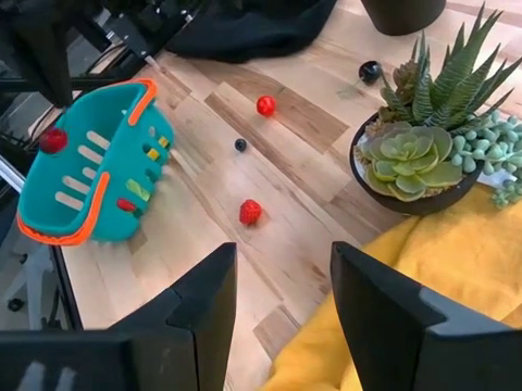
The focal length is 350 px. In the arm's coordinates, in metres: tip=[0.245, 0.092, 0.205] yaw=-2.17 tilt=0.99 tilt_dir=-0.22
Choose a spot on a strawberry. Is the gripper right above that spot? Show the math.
Strawberry: pixel (250, 212)
Where the gripper would land: (408, 342)
Offset right in the image: about -0.130 m
Offset up in the image: about 0.139 m
Image right, in the arm's axes = (cos(yaw), sin(yaw)) = (cos(-2.17), sin(-2.17)) = (-0.564, -0.826)
Image up, in the arm's axes = (-sin(yaw), cos(yaw)) = (0.826, -0.564)
Move = offset right * image right + offset up * image up = -0.130 * (-0.564, -0.826) + 0.139 * (0.826, -0.564) = (0.188, 0.029) m
Target = tip + move = (0.245, 0.092) + (0.188, 0.029) = (0.433, 0.121) m
Distance to move = sqrt(0.188^2 + 0.029^2) = 0.190 m
Lined up (within 0.02 m)? 0.190 >= 0.02, so no
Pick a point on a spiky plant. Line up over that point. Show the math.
Spiky plant: pixel (440, 96)
Where the gripper would land: (408, 342)
Offset right in the image: about 0.069 m
Offset up in the image: about 0.146 m
Image right, in the arm's axes = (cos(yaw), sin(yaw)) = (cos(-2.17), sin(-2.17)) = (-0.564, -0.826)
Image up, in the arm's axes = (-sin(yaw), cos(yaw)) = (0.826, -0.564)
Move = offset right * image right + offset up * image up = 0.069 * (-0.564, -0.826) + 0.146 * (0.826, -0.564) = (0.082, -0.139) m
Target = tip + move = (0.245, 0.092) + (0.082, -0.139) = (0.327, -0.047) m
Distance to move = sqrt(0.082^2 + (-0.139)^2) = 0.161 m
Already lined up (within 0.02 m)? 0.161 >= 0.02, so no
